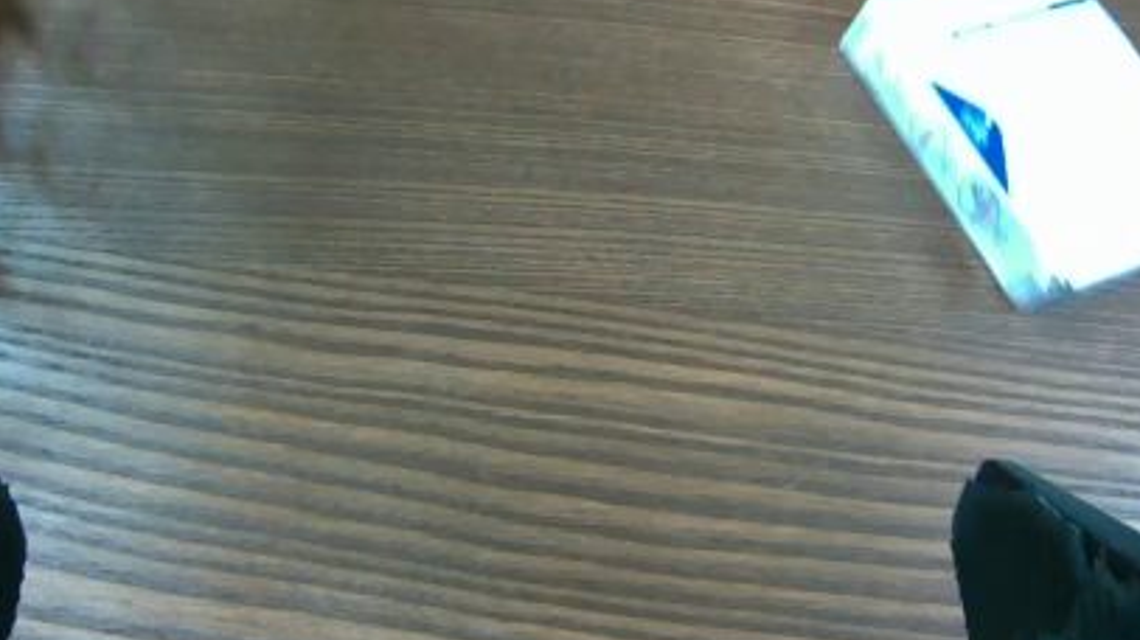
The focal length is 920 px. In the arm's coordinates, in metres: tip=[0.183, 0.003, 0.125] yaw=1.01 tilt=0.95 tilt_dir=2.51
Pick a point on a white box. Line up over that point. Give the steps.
White box: at (1082, 175)
Where the gripper would land: (428, 608)
Gap right in the image ~ 0.189 m
Gap up in the image ~ 0.118 m
Image right, in the arm's axes = (cos(yaw), sin(yaw)) = (cos(1.01), sin(1.01)) = (0.532, 0.847)
Image up, in the arm's axes = (-sin(yaw), cos(yaw)) = (-0.847, 0.532)
Move = gap right * image right + gap up * image up = 0.189 * (0.532, 0.847) + 0.118 * (-0.847, 0.532) = (0.001, 0.223) m
New position = tip + move = (0.183, 0.003) + (0.001, 0.223) = (0.184, 0.226) m
Length of the move = sqrt(0.001**2 + 0.223**2) = 0.223 m
Lined up before moving (within 0.02 m)? 0.223 >= 0.02, so no
